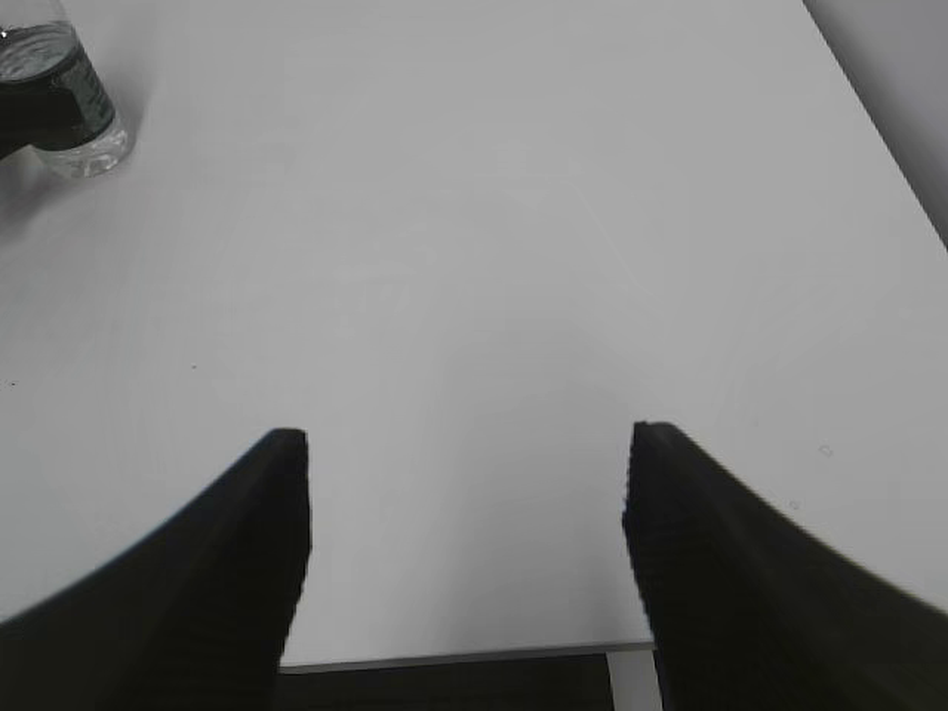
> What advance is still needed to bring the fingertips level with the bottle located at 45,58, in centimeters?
36.7 centimeters
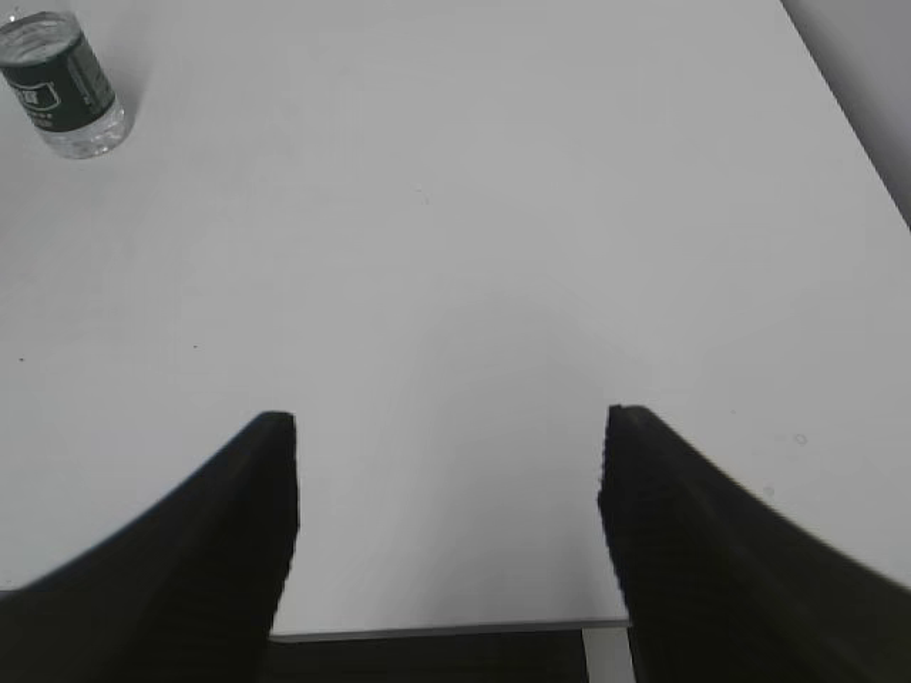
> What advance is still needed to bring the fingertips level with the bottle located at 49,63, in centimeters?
36.6 centimeters
